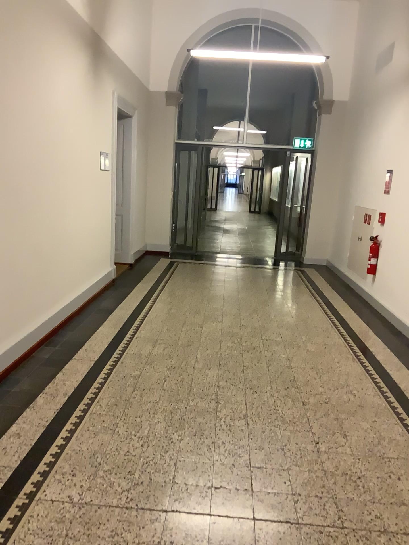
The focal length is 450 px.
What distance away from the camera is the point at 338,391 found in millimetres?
3387

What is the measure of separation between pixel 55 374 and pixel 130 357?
2.10ft

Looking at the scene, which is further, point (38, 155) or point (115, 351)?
point (115, 351)

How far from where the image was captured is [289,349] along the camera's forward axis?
13.8 ft

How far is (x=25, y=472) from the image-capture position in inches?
89.1

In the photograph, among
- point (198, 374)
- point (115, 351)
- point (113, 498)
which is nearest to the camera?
point (113, 498)

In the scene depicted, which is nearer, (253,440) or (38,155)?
(253,440)

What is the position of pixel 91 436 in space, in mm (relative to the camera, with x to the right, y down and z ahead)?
(-649, 985, 2625)

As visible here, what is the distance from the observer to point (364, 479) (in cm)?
239

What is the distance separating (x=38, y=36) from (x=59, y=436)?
2.95 m

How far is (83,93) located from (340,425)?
3.98 metres

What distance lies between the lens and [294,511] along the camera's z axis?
83.7 inches

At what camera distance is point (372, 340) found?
14.8 ft

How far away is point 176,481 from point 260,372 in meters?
1.50

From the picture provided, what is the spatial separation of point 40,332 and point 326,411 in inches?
94.6

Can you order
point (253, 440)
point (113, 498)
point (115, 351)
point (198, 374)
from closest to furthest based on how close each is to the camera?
1. point (113, 498)
2. point (253, 440)
3. point (198, 374)
4. point (115, 351)

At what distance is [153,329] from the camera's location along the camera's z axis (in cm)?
446

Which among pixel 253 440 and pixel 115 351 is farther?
pixel 115 351

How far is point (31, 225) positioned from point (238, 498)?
99.3 inches

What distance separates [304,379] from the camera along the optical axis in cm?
357

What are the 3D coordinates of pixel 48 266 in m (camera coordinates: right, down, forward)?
(-1.36, 0.00, 4.00)

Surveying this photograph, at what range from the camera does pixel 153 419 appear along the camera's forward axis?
2852 millimetres

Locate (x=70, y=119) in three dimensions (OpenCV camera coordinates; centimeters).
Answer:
(-128, -141, 434)
